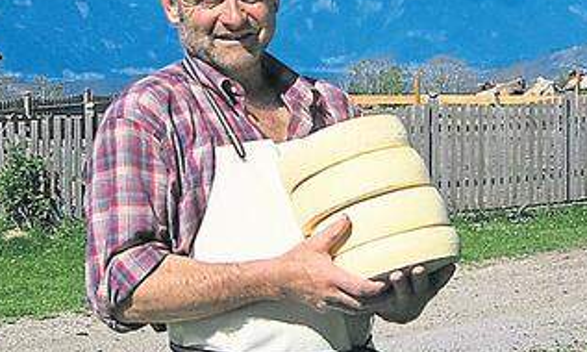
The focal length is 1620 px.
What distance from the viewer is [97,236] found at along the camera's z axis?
3.03 meters

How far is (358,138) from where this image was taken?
9.83 ft

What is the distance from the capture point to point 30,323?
44.3 ft

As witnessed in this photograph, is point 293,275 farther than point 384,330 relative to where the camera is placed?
No

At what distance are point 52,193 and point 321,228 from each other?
1552cm

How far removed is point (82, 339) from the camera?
12758mm

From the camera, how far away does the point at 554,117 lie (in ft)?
68.1

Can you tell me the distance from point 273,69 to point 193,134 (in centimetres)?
28

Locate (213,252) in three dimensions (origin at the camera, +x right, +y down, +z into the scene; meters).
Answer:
(-0.15, 0.14, 3.05)

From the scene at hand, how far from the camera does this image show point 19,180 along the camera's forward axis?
17891 mm

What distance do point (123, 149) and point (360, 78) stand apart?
151 feet

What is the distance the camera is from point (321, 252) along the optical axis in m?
2.87

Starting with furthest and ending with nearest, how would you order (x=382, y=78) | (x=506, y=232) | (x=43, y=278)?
1. (x=382, y=78)
2. (x=506, y=232)
3. (x=43, y=278)

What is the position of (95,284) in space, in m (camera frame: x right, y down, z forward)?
(-0.37, 0.20, 3.04)

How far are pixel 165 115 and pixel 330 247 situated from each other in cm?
44

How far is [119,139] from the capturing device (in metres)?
3.04

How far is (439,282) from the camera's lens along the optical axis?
3.06 metres

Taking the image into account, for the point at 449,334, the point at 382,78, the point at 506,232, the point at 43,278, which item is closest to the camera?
the point at 449,334

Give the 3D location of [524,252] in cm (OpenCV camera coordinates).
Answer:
(244, 81, 1714)

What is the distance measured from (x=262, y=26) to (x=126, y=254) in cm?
53

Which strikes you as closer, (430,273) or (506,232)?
(430,273)

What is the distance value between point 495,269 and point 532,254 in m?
1.15

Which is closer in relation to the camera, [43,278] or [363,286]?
[363,286]
